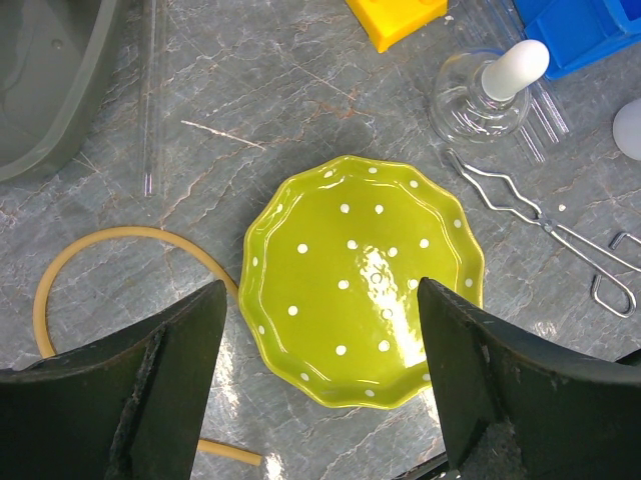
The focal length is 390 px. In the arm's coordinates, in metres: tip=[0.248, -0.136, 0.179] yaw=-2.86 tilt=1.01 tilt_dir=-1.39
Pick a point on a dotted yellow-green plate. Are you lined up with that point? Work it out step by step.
Dotted yellow-green plate: at (342, 247)
Spot straight below the gripper: (294, 289)
Error right in the picture ≈ 0.038 m
Error up in the picture ≈ 0.034 m
Picture right, in the arm's axes = (cos(yaw), sin(yaw)) = (cos(-2.86), sin(-2.86)) = (-0.961, -0.278)
Picture up, in the arm's axes = (-sin(yaw), cos(yaw)) = (0.278, -0.961)
Move = error right × picture right + error up × picture up = 0.038 × (-0.961, -0.278) + 0.034 × (0.278, -0.961) = (-0.027, -0.043) m
Goal = tip + move = (0.248, -0.136) + (-0.027, -0.043) = (0.221, -0.179) m
Distance to move = √((-0.027)² + (-0.043)²) = 0.051 m
Lined up (within 0.02 m)? 0.051 ≥ 0.02, so no
